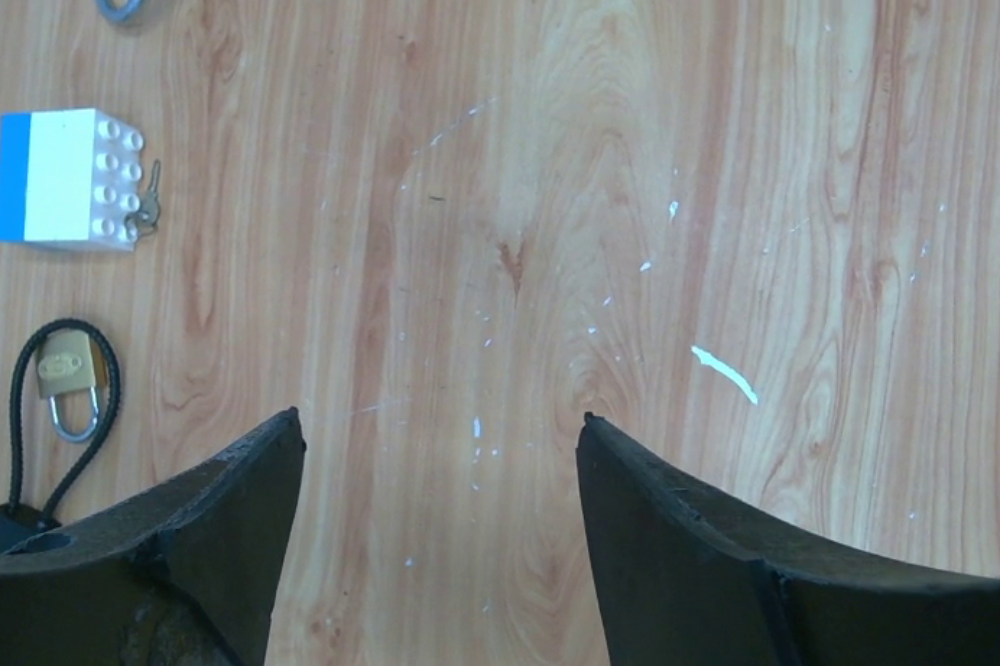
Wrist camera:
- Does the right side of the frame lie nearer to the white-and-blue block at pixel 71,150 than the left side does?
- No
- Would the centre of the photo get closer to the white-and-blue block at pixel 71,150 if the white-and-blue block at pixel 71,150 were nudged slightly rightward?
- Yes
